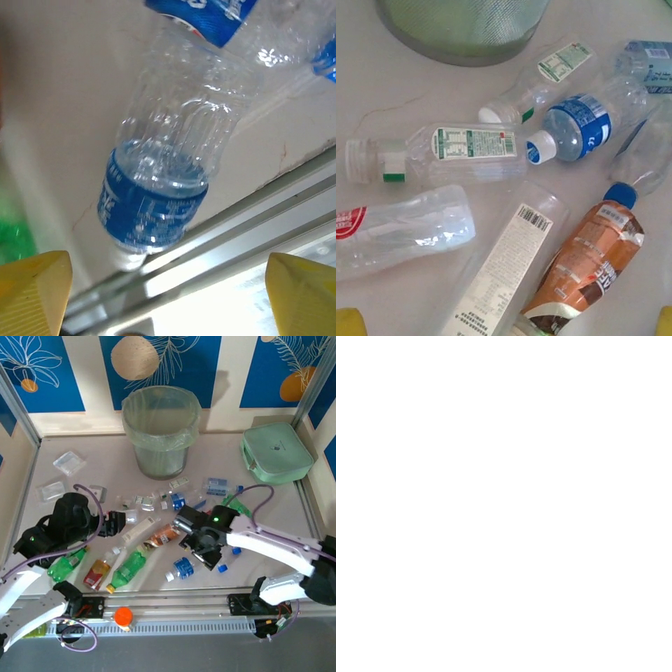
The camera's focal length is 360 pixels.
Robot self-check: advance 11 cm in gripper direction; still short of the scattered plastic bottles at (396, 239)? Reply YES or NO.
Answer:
YES
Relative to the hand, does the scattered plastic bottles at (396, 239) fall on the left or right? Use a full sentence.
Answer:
With respect to the fingers, the scattered plastic bottles at (396, 239) is located on the left.
